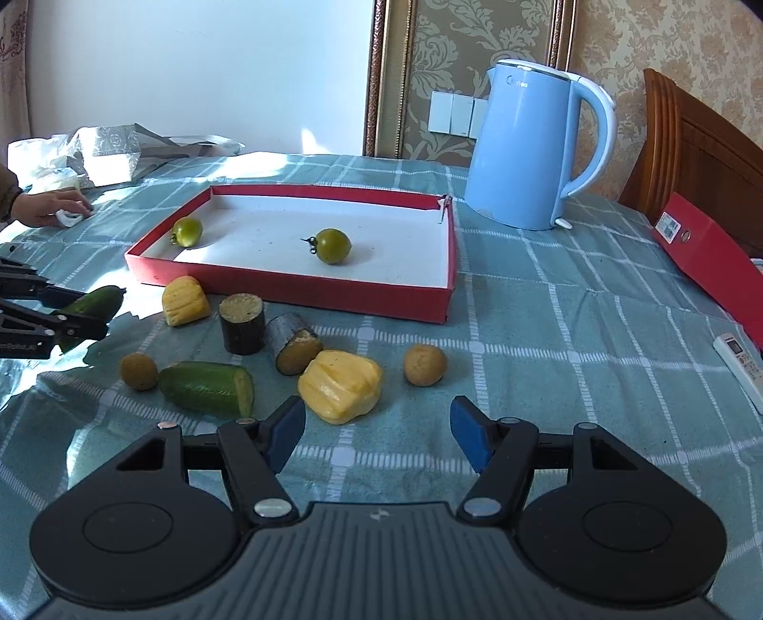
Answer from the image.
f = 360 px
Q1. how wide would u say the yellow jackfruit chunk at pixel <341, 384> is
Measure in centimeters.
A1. 4.9 cm, roughly.

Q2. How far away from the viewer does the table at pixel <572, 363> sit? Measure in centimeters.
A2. Approximately 26.8 cm.

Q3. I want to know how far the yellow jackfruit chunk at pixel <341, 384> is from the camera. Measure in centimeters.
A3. About 21.3 cm.

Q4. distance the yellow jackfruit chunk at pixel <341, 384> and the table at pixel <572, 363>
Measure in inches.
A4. Estimated: 7.6 in.

